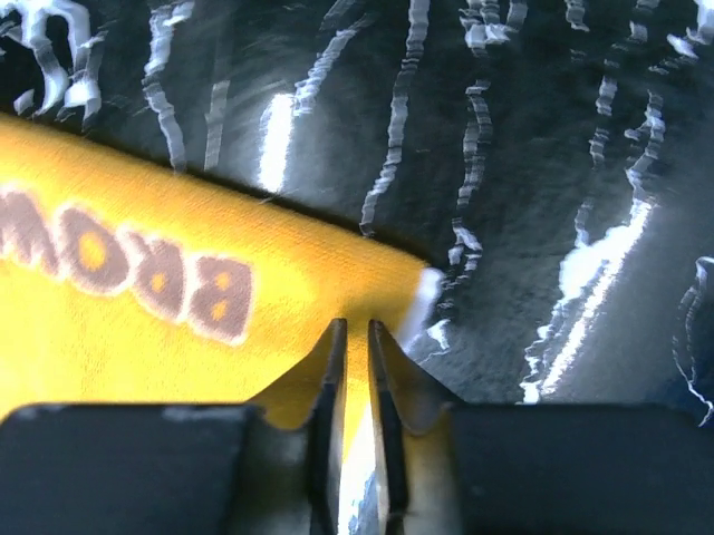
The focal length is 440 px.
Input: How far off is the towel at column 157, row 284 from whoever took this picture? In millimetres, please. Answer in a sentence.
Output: The towel at column 157, row 284 appears at a camera distance of 159 mm.
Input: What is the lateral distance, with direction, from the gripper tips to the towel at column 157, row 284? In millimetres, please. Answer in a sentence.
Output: For the fingers to line up with the towel at column 157, row 284, the hand should shift 73 mm to the left.
